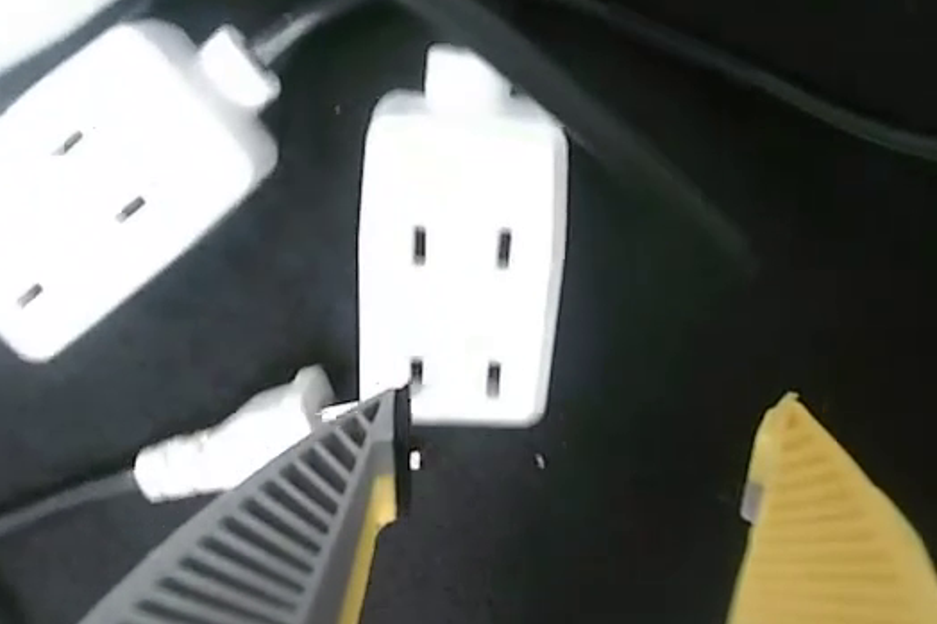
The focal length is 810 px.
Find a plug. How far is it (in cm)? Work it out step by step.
Position in the image: (211, 460)
Edge pixels: (141, 492), (332, 397)
Span in the image = √((332 - 141)² + (492 - 397)²) = 213 px
Real span ≈ 4.0 cm
Depth = focal length × real span / span in the image = 810 × 4.0 / 213 = 15.2 cm
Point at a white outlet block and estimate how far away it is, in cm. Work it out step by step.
Position in the image: (462, 227)
Edge pixels: (359, 232), (565, 239)
Span in the image = √((565 - 359)² + (239 - 232)²) = 206 px
Real span ≈ 2.9 cm
Depth = focal length × real span / span in the image = 810 × 2.9 / 206 = 11.4 cm
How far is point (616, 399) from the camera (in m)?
0.148
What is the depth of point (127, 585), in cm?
8.6
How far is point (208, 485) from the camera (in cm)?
14.7
